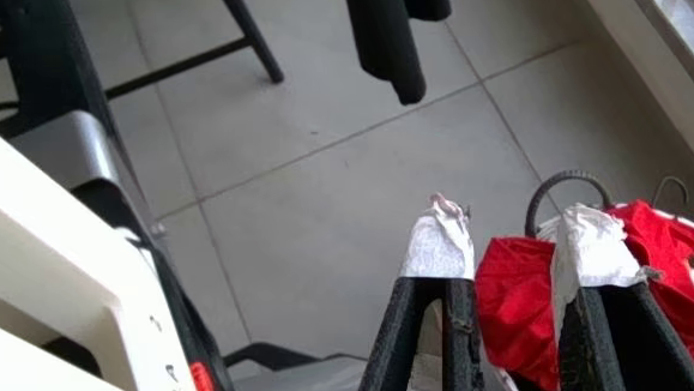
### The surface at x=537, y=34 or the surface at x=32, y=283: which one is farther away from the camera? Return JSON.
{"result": "surface at x=537, y=34"}

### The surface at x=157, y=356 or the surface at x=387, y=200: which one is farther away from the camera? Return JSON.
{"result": "surface at x=387, y=200"}

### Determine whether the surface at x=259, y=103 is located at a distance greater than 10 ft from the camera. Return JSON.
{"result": false}

